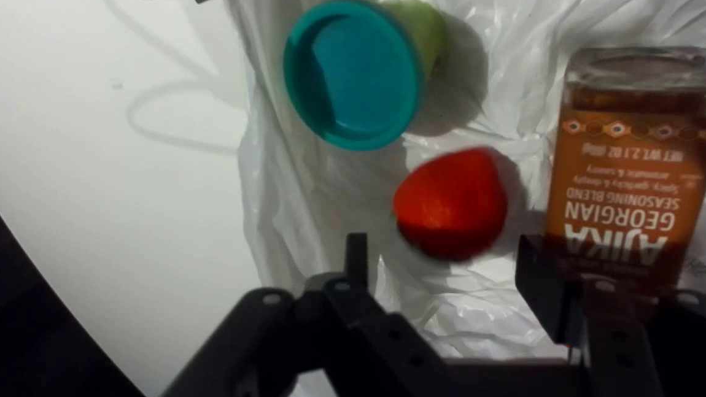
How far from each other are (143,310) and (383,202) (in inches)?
14.27

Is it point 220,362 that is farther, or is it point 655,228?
point 655,228

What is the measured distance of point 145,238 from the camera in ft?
1.28

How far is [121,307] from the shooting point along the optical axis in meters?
0.48

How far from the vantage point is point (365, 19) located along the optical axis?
0.14 metres

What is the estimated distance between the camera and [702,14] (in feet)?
0.46

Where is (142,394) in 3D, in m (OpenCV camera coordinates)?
(-0.281, 0.263, 0.610)

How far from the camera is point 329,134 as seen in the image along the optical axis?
16.4cm

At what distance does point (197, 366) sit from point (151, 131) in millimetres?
258

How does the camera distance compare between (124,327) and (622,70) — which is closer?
(622,70)

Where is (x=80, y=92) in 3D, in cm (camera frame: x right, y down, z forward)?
(-19.8, -7.7, 33.3)

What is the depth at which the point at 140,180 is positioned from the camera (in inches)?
13.79

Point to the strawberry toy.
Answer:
(452, 204)

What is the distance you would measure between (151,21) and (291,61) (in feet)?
0.51

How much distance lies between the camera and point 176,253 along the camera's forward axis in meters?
0.38

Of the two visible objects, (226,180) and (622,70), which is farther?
(226,180)

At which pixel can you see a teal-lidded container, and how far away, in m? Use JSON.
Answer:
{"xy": [355, 76], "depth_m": 0.154}

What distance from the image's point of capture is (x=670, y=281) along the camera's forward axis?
139 millimetres

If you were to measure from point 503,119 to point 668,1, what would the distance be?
0.213 ft

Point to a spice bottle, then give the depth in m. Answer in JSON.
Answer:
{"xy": [628, 176], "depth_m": 0.131}
